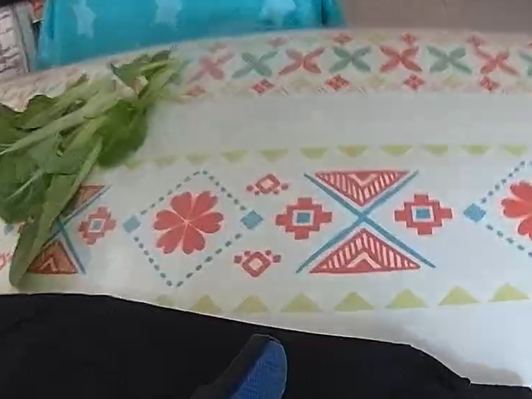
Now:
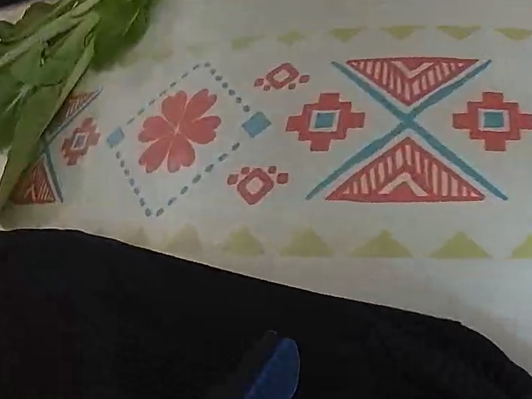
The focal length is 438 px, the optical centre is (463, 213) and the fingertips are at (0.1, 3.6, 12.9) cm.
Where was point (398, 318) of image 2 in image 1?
[365, 344]
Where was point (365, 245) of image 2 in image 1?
[341, 302]
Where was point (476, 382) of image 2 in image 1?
[423, 382]
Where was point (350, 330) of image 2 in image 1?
[337, 355]
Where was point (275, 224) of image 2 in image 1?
[274, 291]
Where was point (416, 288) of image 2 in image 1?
[378, 328]
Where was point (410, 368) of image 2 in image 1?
[379, 375]
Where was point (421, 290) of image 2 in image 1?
[381, 329]
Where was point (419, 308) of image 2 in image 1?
[381, 338]
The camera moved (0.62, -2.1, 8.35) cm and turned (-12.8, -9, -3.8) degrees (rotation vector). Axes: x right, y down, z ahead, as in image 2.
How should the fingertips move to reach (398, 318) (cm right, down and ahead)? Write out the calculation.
Match in image 1: (365, 344)
Lens distortion: too large to triangulate
Depth by eye ≈ 15.0 cm
Right of the camera = (x − centre x) × depth ÷ focal length = (398 − 463) × 15.0 ÷ 438 = -2.2 cm
Down from the camera = (y − centre y) × depth ÷ focal length = (318 − 213) × 15.0 ÷ 438 = 3.6 cm
From the fingertips = (right, down, depth) − fingertips = (-2.2, 3.6, 15.0) − (0.1, 3.6, 12.9) = (-2.3, 0.0, 2.1) cm
Between the fingers? no
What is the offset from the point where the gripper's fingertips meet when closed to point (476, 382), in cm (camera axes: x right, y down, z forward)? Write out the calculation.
Match in image 1: (423, 382)
Lens distortion: small
With the camera's turn undone = (423, 382) rotated by (12.8, 9, 3.8) degrees = (485, 276)
Disparity in y = 276 − 382 = -106 px
Pixels from centre = 276 − 213 = 63 px
Depth = (focal length × move down − pixels from centre × move ahead) ÷ disparity = (438 × (-2.1) − 63 × 8.35) ÷ (-106) = (-919.8 − 526.05) ÷ (-106) = -1445.85 ÷ (-106) = 13.6 cm
Right of the camera ≈ 0.4 cm
Down from the camera ≈ 5.6 cm
From the fingertips = (right, down, depth) − fingertips = (0.4, 5.6, 13.6) − (0.1, 3.6, 12.9) = (0.3, 2.0, 0.7) cm
Between the fingers? no
